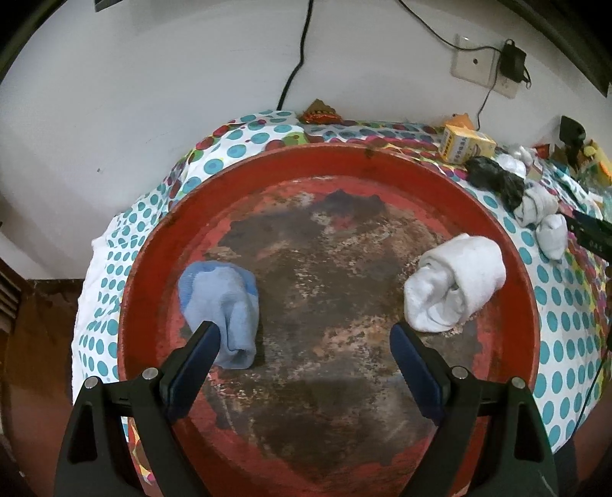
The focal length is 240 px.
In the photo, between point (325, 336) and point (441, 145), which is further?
point (441, 145)

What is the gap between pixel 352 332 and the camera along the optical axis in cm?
15.9

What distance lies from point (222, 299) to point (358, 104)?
366 mm

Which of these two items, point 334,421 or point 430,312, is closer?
point 334,421

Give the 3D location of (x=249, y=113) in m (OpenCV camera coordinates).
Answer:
(-0.094, -0.245, 0.334)

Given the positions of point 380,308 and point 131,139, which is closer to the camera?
point 380,308

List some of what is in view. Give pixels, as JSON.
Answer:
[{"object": "tray", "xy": [528, 291]}]

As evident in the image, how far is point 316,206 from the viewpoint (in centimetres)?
22.7

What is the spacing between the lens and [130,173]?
1.299 feet

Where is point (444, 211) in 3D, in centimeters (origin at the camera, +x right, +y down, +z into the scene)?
(14.4, -4.9, 21.0)

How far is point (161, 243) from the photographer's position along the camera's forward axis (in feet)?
0.583

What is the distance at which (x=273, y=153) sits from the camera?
0.223 m

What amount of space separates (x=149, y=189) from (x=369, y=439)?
0.584 metres

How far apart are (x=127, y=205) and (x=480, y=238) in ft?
2.233

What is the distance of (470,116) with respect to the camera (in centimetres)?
30.9

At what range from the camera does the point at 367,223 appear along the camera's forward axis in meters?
0.213

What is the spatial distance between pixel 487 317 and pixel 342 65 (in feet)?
1.237

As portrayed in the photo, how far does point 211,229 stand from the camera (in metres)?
0.218
